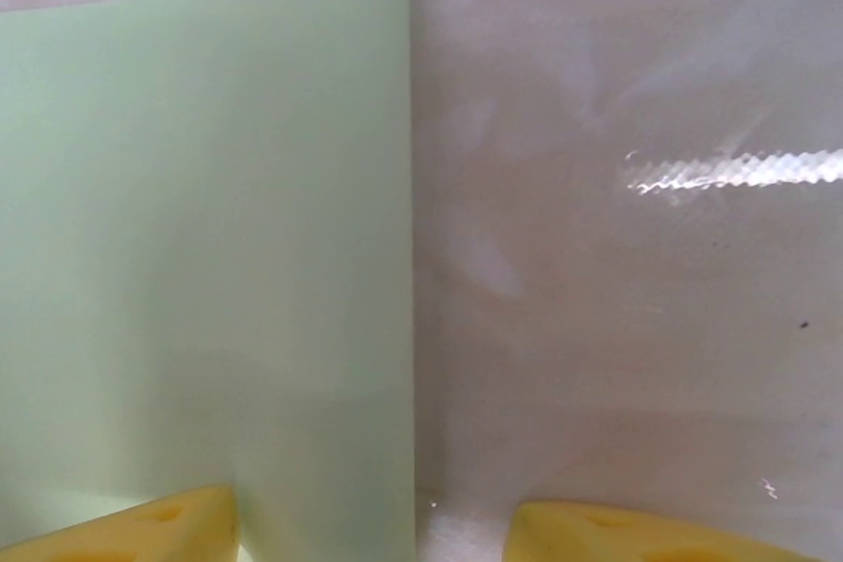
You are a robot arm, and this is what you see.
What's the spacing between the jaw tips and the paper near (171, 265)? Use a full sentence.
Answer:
The distance separating the paper near (171, 265) from the fingertips is 5.2 centimetres.
